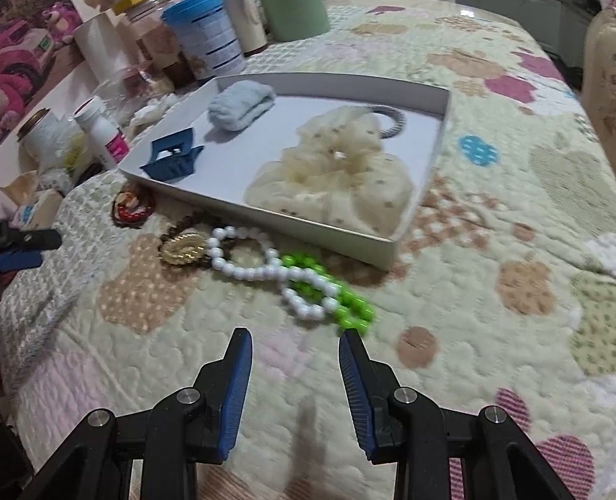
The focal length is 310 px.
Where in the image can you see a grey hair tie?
[389,121]

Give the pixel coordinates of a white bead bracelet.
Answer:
(267,270)

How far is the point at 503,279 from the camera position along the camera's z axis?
18.0 centimetres

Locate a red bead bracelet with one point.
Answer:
(131, 206)

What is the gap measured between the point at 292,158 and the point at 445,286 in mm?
152

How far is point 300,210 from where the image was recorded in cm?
21.0

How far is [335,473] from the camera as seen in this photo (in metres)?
0.14

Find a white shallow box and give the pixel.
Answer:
(412, 203)

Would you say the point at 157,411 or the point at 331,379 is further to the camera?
the point at 331,379

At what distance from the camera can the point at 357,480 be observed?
5.27 inches

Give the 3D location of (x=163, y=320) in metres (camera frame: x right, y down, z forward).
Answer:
(-0.115, 0.056, 0.220)

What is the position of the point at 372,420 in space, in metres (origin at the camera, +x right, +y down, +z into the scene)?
(0.018, 0.045, 0.070)

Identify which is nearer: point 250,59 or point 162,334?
point 162,334

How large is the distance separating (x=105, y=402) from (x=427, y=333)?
25.2 cm

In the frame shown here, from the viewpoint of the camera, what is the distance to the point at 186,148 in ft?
1.01

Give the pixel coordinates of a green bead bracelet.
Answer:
(337, 296)

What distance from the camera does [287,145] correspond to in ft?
0.99

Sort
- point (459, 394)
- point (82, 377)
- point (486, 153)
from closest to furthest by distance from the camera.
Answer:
point (459, 394) → point (82, 377) → point (486, 153)

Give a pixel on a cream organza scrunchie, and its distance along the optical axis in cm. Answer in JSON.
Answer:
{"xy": [337, 172], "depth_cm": 22.7}

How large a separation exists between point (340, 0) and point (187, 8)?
2.117 ft

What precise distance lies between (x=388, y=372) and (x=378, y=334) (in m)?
0.09

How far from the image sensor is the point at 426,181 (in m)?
0.24

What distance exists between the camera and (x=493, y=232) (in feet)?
0.66
